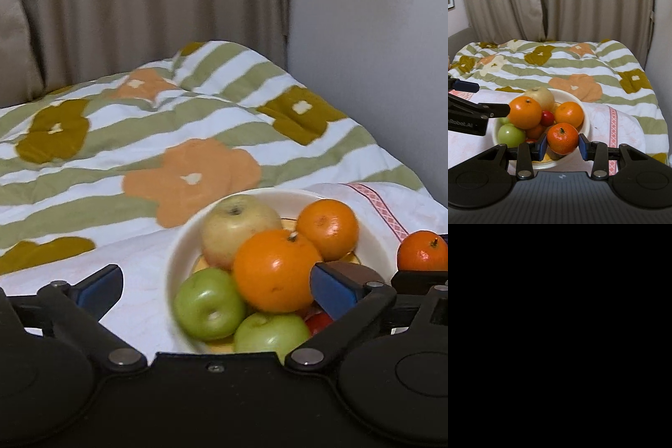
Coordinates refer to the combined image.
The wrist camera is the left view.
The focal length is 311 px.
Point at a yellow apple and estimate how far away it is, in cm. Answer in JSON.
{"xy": [238, 229], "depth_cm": 23.3}
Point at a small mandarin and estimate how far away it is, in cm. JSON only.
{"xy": [423, 249], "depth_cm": 15.7}
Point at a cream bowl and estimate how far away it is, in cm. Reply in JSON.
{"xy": [180, 241], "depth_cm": 26.5}
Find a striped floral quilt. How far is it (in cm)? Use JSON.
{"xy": [138, 141], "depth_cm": 72.2}
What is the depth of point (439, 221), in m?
0.282
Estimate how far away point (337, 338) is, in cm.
6.8
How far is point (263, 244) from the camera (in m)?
0.193
